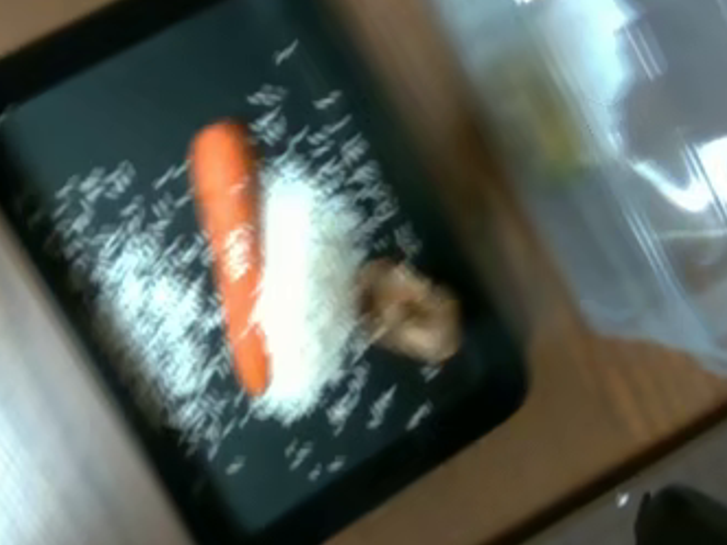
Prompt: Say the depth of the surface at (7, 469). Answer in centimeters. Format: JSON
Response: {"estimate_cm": 33.9}

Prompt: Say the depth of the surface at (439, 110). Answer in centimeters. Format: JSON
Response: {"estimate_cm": 40.5}

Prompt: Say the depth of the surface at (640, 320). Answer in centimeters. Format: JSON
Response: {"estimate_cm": 36.0}

